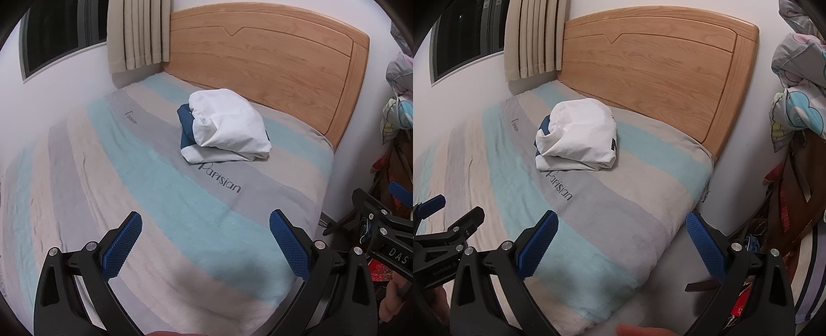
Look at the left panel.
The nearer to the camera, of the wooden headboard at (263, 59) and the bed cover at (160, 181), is the bed cover.
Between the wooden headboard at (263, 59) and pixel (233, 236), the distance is 769 mm.
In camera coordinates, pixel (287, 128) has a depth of 583 mm.
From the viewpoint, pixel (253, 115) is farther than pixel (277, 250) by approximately 176 mm.
